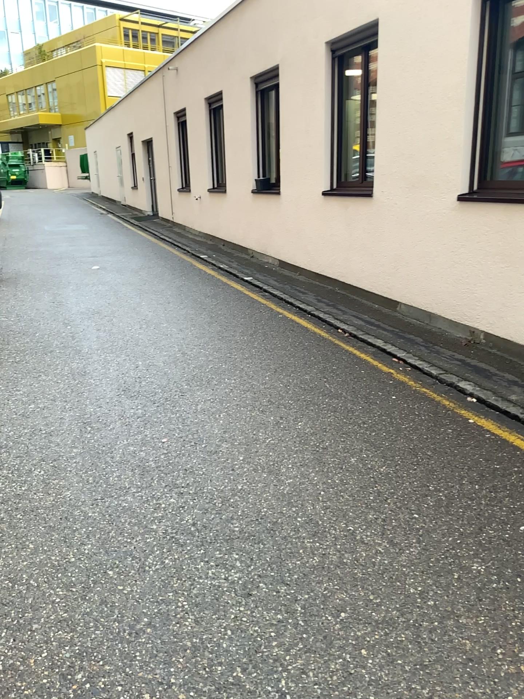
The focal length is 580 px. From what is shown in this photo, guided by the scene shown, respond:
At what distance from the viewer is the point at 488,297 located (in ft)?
16.1

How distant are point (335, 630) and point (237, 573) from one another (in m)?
0.46

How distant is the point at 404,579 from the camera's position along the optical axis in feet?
7.42

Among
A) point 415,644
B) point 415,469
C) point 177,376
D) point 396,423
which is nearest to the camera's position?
point 415,644

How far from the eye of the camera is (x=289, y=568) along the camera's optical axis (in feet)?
7.62

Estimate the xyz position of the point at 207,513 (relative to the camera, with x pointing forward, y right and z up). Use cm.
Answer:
(269, -25, -79)

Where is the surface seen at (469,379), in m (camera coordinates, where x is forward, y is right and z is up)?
(4.40, 1.58, -0.29)

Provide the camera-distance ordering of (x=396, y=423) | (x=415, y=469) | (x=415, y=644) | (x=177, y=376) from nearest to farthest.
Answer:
(x=415, y=644), (x=415, y=469), (x=396, y=423), (x=177, y=376)

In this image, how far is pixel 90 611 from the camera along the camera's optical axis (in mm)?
2078

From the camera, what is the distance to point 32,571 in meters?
2.28

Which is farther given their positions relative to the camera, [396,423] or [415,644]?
[396,423]

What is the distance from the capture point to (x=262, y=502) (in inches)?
109

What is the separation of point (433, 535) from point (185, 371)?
2468 mm

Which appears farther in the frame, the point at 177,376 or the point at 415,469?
the point at 177,376

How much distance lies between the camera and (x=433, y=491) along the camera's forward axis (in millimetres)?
2891

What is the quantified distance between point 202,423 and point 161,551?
1271 mm

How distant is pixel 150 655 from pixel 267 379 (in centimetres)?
264

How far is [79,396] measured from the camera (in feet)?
13.2

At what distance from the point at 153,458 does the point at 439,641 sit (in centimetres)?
175

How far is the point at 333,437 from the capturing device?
348 cm

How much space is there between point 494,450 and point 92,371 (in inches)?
114

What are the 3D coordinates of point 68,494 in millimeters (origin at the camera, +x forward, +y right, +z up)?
(2818, -935, -740)

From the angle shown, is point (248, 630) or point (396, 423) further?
point (396, 423)
